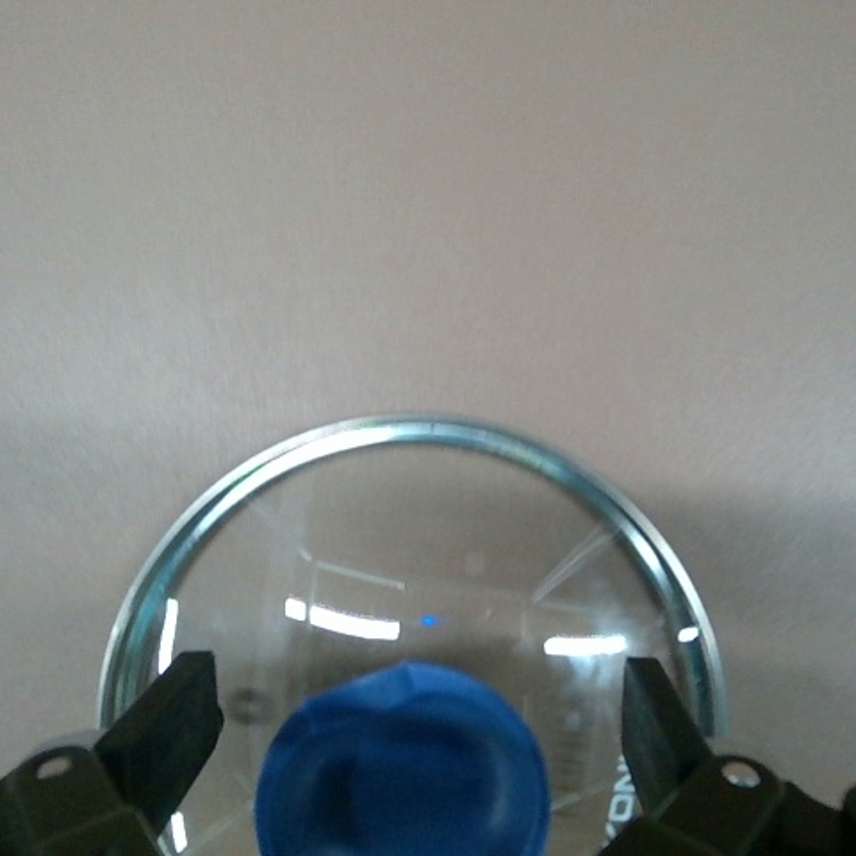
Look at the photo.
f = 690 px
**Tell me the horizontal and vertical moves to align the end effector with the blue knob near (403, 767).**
0.3 centimetres to the left, then 0.8 centimetres down.

